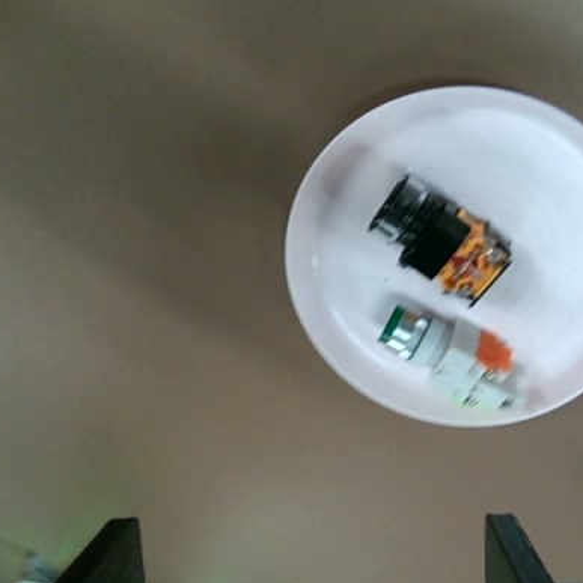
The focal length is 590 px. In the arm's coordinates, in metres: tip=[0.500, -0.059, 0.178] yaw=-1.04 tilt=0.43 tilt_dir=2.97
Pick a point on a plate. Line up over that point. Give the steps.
Plate: at (509, 157)
Where the gripper would land: (423, 285)
Gap right in the picture ≈ 0.039 m
Gap up in the picture ≈ 0.072 m
Picture right, in the arm's axes = (cos(yaw), sin(yaw)) = (cos(-1.04), sin(-1.04)) = (0.506, -0.862)
Picture up, in the arm's axes = (-sin(yaw), cos(yaw)) = (0.862, 0.506)
Move = gap right · picture right + gap up · picture up = 0.039 · (0.506, -0.862) + 0.072 · (0.862, 0.506) = (0.082, 0.003) m
Target = tip + move = (0.500, -0.059) + (0.082, 0.003) = (0.582, -0.056) m
Distance to move = √(0.082² + 0.003²) = 0.082 m
Lined up before moving (within 0.02 m)? 0.082 ≥ 0.02, so no
